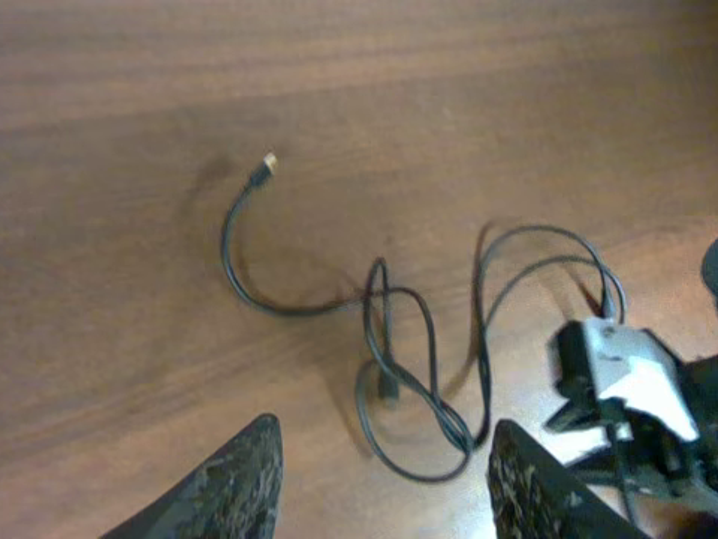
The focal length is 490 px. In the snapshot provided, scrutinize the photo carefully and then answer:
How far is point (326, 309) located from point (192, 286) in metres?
0.12

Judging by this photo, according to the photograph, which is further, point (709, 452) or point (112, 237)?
point (112, 237)

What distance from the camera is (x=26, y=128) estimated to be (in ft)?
1.45

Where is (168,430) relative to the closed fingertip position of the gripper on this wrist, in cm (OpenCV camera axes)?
(-16.0, 9.6, 30.8)

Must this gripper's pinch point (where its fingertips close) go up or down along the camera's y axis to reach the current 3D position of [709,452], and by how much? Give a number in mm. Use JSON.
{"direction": "down", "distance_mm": 73}

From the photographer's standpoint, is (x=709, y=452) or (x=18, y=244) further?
(x=18, y=244)

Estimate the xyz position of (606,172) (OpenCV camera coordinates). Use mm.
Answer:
(327, -127, 616)

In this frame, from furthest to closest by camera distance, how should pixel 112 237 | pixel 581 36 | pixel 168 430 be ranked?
pixel 581 36 > pixel 112 237 > pixel 168 430

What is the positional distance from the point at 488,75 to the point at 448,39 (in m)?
0.07

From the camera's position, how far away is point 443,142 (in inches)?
21.95

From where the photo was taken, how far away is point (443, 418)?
46.5 centimetres

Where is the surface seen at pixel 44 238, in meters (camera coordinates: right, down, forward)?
(-0.260, -0.025, 0.420)

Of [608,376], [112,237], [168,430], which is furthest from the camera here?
[112,237]

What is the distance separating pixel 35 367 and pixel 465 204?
16.80 inches

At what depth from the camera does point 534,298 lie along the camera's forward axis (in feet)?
1.74

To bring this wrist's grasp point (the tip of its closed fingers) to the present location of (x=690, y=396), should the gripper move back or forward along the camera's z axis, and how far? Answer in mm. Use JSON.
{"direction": "forward", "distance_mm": 173}

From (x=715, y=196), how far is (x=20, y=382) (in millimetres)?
847

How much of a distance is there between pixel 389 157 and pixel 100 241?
290 mm

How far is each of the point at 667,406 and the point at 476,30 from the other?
1.742ft

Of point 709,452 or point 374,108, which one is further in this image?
point 374,108

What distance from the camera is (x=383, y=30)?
1.901 ft

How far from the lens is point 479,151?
0.57 meters

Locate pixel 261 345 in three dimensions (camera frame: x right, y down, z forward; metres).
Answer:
(-0.086, 0.067, 0.441)

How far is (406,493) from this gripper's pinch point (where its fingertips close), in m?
0.38

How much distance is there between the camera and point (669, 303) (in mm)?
584

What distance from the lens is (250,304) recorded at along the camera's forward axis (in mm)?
448

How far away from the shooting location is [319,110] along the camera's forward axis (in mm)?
525
